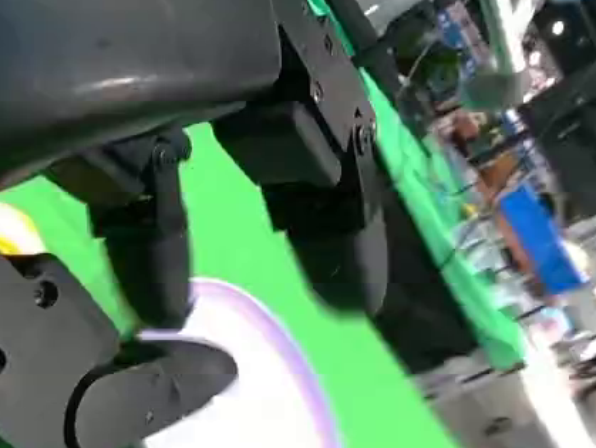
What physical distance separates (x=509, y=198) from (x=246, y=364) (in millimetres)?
910

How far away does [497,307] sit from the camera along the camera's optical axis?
110.7cm

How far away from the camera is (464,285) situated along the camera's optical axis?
1.09m

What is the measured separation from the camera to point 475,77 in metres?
1.70

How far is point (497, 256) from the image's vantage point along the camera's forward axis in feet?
3.67

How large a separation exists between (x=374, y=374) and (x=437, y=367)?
57.4 centimetres

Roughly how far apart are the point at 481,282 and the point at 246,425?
859 millimetres

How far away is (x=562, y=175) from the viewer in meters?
2.38

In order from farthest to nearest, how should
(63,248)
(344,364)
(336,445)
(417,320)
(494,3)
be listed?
(494,3), (417,320), (344,364), (336,445), (63,248)

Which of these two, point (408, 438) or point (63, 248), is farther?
point (408, 438)

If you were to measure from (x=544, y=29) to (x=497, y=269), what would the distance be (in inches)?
198.03

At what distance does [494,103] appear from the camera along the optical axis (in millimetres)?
1730

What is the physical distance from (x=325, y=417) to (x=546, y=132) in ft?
7.75

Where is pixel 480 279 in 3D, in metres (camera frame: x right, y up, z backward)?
(0.362, -0.111, -1.116)

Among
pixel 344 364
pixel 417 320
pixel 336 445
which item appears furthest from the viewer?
pixel 417 320

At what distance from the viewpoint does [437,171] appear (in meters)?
1.35

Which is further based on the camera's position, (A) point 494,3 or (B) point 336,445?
(A) point 494,3

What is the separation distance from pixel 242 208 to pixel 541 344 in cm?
140.4

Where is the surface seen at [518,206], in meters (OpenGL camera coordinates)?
(0.445, 0.034, -1.137)

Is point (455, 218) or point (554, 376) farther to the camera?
point (554, 376)

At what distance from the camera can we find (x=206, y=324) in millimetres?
372

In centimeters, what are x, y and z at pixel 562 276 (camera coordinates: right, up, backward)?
(53.1, -10.7, -112.4)

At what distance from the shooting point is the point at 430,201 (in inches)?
44.15
